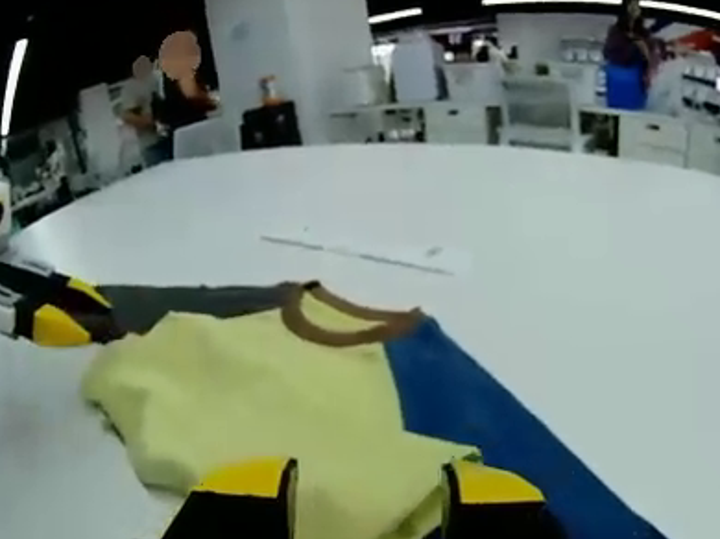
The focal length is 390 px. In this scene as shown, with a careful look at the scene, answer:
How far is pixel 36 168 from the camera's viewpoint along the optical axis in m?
3.872

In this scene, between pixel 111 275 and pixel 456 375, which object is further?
pixel 111 275

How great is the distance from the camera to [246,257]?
0.485m

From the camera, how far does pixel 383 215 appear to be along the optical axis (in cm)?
54.8

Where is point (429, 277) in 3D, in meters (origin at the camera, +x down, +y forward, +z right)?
(0.008, 0.375, 0.067)

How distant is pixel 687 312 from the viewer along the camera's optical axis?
0.251 metres

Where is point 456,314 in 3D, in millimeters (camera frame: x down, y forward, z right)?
(37, 314, 80)

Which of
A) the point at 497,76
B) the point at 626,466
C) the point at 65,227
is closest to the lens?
the point at 626,466

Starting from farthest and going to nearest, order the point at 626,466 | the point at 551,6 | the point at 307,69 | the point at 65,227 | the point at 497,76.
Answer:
the point at 551,6 > the point at 307,69 > the point at 497,76 > the point at 65,227 > the point at 626,466

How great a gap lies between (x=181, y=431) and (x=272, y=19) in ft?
10.011

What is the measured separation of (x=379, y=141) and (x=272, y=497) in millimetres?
3126

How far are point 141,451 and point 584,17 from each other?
23.121 feet

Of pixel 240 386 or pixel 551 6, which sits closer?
pixel 240 386

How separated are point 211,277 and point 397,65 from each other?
7.321 ft

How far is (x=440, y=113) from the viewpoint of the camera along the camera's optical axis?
2161 mm

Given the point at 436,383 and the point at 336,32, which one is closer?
the point at 436,383

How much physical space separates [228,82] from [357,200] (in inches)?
119.39

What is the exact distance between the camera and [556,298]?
309 millimetres

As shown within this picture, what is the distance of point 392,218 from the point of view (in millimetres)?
525

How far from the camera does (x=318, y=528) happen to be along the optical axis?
0.141m

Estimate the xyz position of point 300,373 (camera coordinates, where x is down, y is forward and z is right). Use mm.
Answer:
(75, 272, -43)

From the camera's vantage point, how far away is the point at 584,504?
0.478 feet

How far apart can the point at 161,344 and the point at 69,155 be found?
580.2 cm
